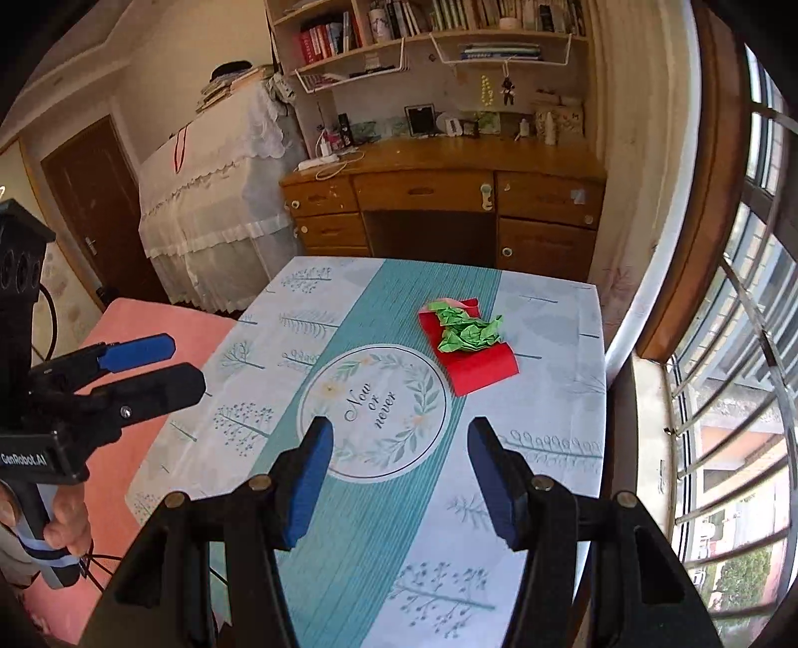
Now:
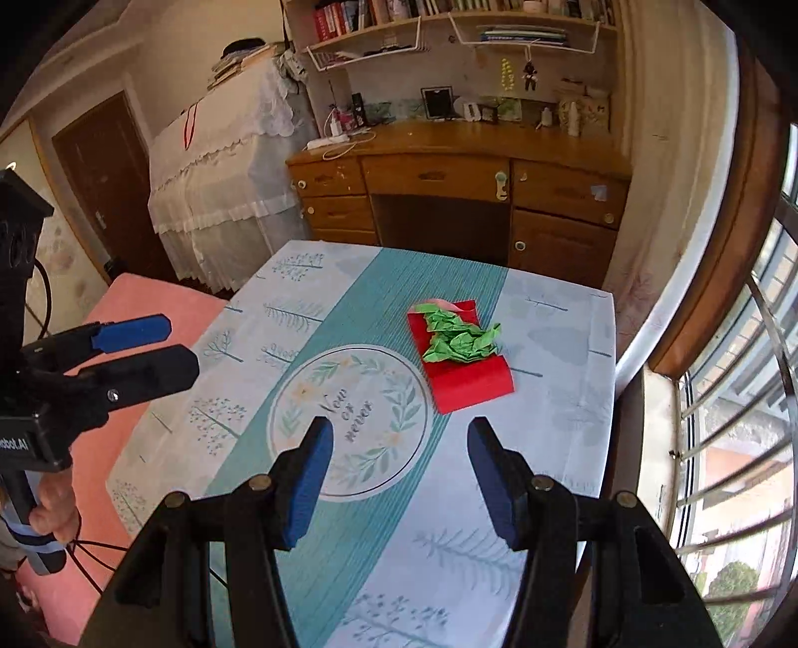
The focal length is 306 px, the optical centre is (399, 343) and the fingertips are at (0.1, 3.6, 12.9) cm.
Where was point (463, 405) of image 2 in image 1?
[476, 388]
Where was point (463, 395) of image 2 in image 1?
[475, 378]
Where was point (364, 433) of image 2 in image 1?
[391, 419]
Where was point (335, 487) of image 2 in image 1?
[370, 470]
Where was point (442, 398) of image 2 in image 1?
[458, 382]
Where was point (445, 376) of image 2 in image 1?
[458, 363]
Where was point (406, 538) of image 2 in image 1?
[440, 507]
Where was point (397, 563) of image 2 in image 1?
[435, 531]
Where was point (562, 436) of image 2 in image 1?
[564, 407]
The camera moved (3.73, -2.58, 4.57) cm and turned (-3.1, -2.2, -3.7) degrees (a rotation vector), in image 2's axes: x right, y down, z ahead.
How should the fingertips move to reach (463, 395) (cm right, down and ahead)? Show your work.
Same point in image 1: (475, 378)
Lens distortion: small
Corrected for the turn = (475, 378) rotated by (3.1, 2.2, 3.7) degrees = (485, 367)
Shift in y = 367 - 395 = -28 px
Pixels from centre = 367 - 343 = 24 px
Depth = (focal length · move down - pixels from centre · move ahead) / shift = (306 · (-2.58) - 24 · 4.57) / (-28) = (-789.48 - 109.68) / (-28) = -899.16 / (-28) = 32.1 cm
Right of the camera ≈ 6.8 cm
Down from the camera ≈ 5.6 cm
From the fingertips = (right, down, depth) - fingertips = (6.8, 5.6, 32.1) - (0.1, 3.6, 12.9) = (6.7, 2.0, 19.2) cm
Between the fingers? no
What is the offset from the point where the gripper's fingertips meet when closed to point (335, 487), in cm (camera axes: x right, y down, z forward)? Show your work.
Same point in image 1: (370, 470)
Lens distortion: too large to triangulate
Depth by eye ≈ 28.8 cm
Right of the camera ≈ -6.7 cm
Down from the camera ≈ 15.0 cm
From the fingertips = (right, down, depth) - fingertips = (-6.7, 15.0, 28.8) - (0.1, 3.6, 12.9) = (-6.8, 11.4, 15.9) cm
Between the fingers? no
